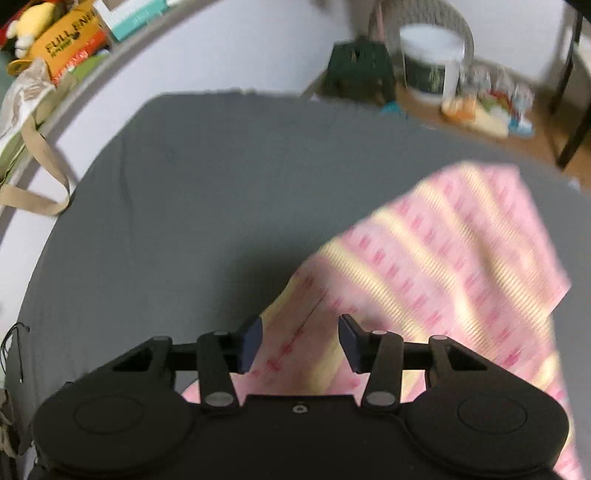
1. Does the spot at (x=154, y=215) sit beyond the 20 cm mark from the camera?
Yes
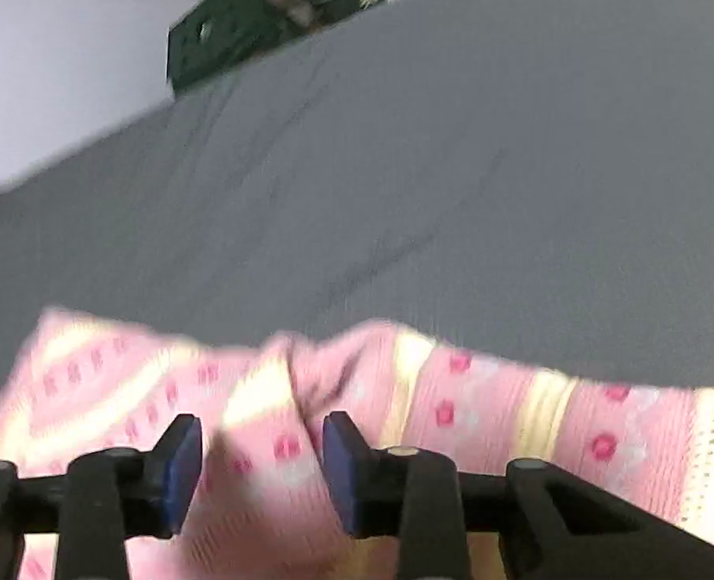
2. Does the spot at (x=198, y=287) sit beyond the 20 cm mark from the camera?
Yes
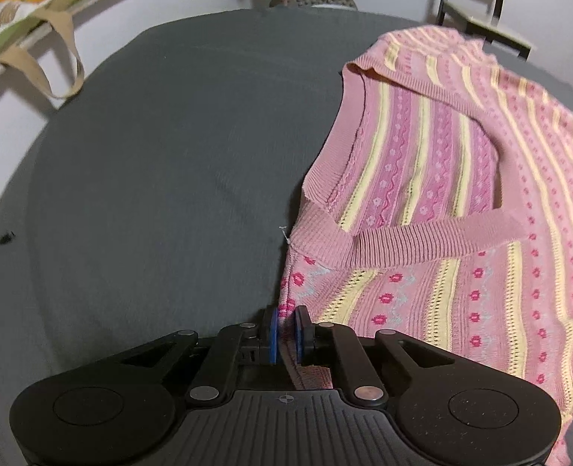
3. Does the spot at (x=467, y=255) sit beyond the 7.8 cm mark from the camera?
Yes
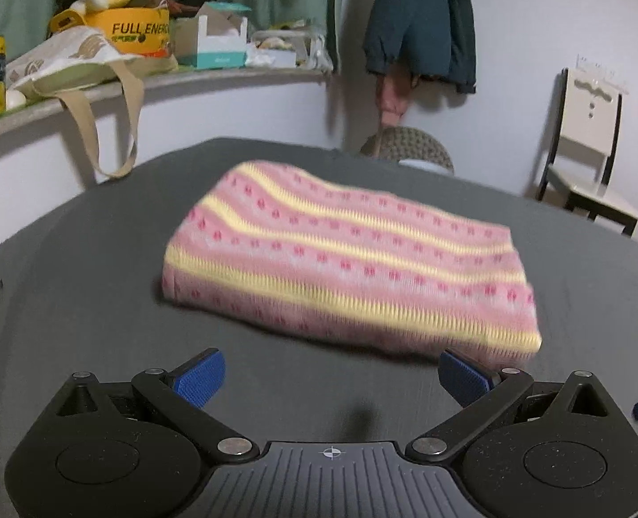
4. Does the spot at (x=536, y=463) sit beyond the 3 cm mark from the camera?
Yes
